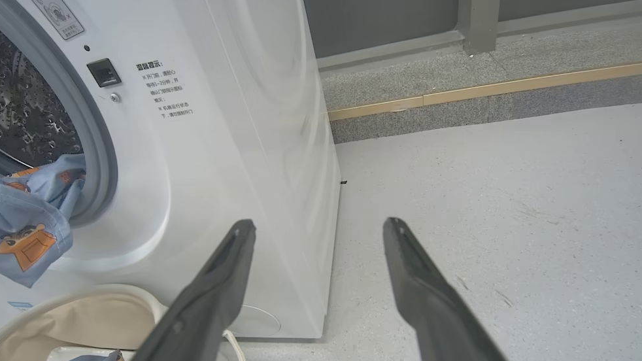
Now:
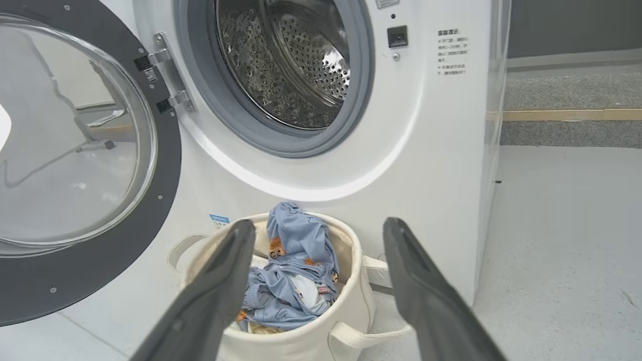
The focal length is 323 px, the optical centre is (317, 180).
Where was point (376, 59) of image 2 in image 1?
[97, 103]
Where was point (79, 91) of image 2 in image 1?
out of view
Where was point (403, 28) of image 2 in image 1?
[106, 62]
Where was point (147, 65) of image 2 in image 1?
out of view
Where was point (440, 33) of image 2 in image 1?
[140, 68]
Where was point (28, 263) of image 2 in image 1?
out of view
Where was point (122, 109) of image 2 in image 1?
out of view
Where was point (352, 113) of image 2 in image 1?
[101, 171]
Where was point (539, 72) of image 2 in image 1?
[368, 65]
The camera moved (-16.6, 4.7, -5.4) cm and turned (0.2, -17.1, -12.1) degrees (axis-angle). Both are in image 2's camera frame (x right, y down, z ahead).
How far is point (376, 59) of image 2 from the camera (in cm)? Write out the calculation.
Same point in image 1: (97, 103)
Lens distortion: small
Corrected for the turn = (97, 103) rotated by (-0.2, 17.1, 12.1) degrees = (234, 85)
Shift in x = 234 - 376 = -142 px
Pixels from centre = 234 - 317 = -83 px
Depth = (focal length · move right - pixels from centre · move ahead) / shift = (323 · (-16.6) - (-83) · (-5.4)) / (-142) = (-5361.8 - 448.2) / (-142) = -5810 / (-142) = 40.9 cm
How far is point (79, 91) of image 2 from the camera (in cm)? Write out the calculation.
Same point in image 1: out of view, so can't triangulate
Depth ≈ 43.9 cm
